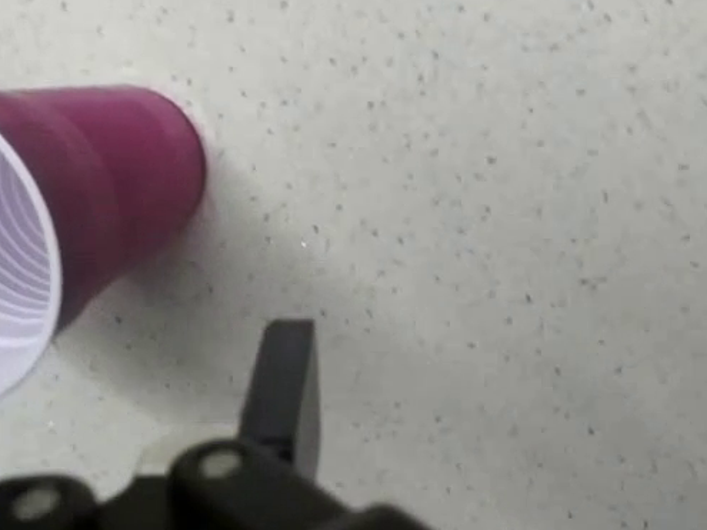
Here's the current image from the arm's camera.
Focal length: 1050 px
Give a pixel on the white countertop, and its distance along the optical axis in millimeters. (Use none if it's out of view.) x=623, y=22, 308 millimeters
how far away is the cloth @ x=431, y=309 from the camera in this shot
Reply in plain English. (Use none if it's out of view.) none
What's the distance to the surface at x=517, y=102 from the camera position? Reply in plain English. Maybe 325 millimeters.
